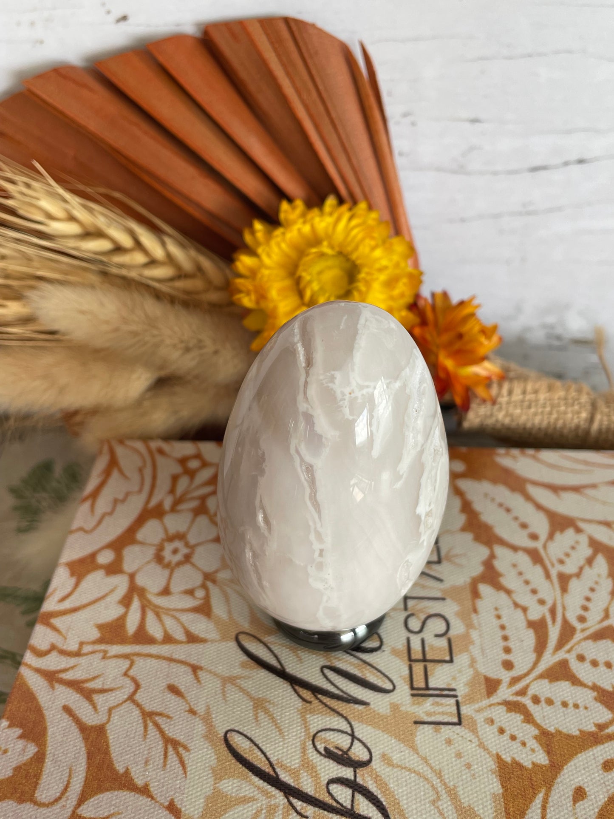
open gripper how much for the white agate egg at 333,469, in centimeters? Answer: 4.3 cm
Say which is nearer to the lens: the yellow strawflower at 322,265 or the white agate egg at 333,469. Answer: I'd say the white agate egg.
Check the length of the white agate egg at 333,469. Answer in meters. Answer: Approximately 0.063 m.
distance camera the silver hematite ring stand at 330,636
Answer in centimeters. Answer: I'd estimate 17.8 cm.
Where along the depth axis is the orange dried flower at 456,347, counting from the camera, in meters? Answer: The camera is 0.217 m from the orange dried flower at 456,347.
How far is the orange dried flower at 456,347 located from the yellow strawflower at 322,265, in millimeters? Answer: I get 47 mm.
